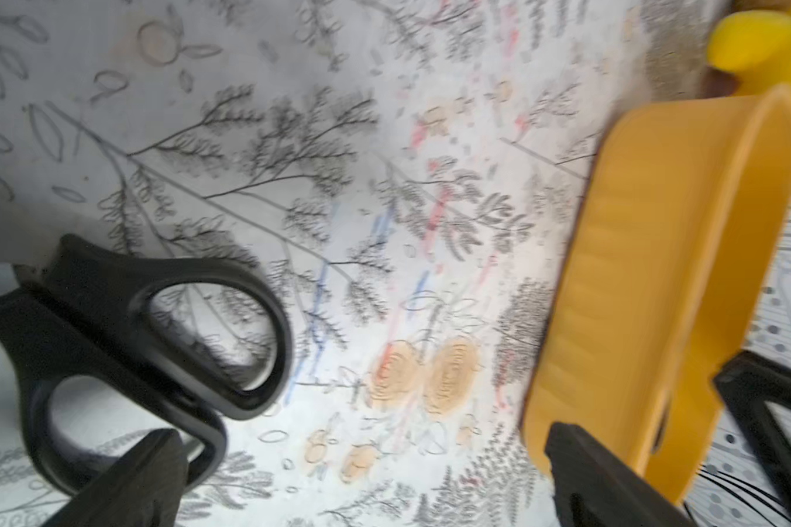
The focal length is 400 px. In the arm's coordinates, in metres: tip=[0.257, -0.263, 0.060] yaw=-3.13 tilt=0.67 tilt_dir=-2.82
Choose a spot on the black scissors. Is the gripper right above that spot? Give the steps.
Black scissors: pixel (72, 323)
Where the gripper would land: (278, 355)
Error right in the image ≈ -0.050 m
Error up in the image ≈ 0.029 m
Image right, in the arm's axes = (cos(yaw), sin(yaw)) = (cos(-3.13), sin(-3.13)) = (-1.000, -0.012)
Image up, in the arm's axes = (-sin(yaw), cos(yaw)) = (0.012, -1.000)
Move = error right · image right + error up · image up = -0.050 · (-1.000, -0.012) + 0.029 · (0.012, -1.000) = (0.050, -0.028) m
Target = tip + move = (0.257, -0.263) + (0.050, -0.028) = (0.307, -0.291) m
Distance to move = √(0.050² + (-0.028)²) = 0.057 m
Lined up (within 0.02 m)? 0.057 ≥ 0.02, so no
